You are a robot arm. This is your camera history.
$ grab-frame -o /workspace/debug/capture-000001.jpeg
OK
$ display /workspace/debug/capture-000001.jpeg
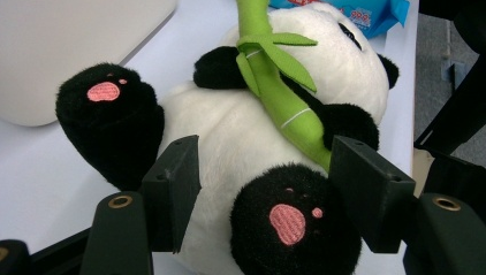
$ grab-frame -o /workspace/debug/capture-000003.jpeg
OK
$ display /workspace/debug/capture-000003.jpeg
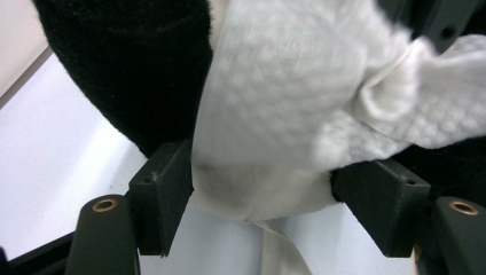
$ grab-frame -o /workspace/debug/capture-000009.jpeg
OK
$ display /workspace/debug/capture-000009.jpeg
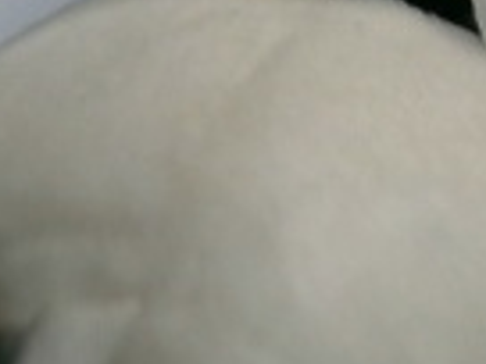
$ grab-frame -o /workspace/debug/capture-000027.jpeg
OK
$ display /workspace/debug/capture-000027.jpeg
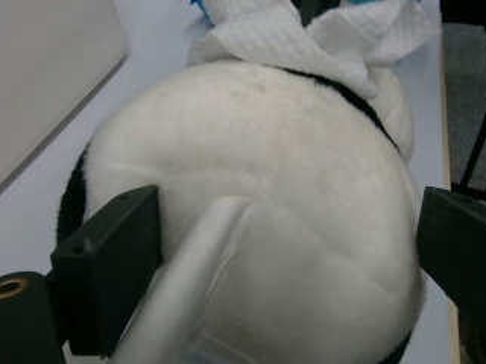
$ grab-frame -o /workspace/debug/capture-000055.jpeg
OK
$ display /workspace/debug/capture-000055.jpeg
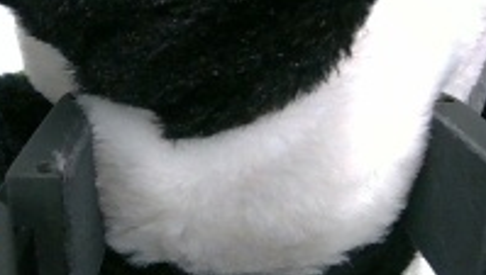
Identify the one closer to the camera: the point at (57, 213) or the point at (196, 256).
The point at (57, 213) is nearer the lens.

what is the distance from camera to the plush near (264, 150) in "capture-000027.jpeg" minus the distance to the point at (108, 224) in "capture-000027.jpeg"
0.9 inches behind.

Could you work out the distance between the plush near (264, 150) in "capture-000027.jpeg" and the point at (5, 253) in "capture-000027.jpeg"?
I get 9.2 inches.

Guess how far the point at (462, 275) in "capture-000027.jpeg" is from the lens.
Close to 3.0 inches.

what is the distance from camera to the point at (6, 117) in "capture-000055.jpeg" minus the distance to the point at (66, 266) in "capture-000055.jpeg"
The point at (6, 117) in "capture-000055.jpeg" is 1.1 inches farther back.

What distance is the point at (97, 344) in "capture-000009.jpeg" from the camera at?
The point at (97, 344) in "capture-000009.jpeg" sits about 3.6 inches away.

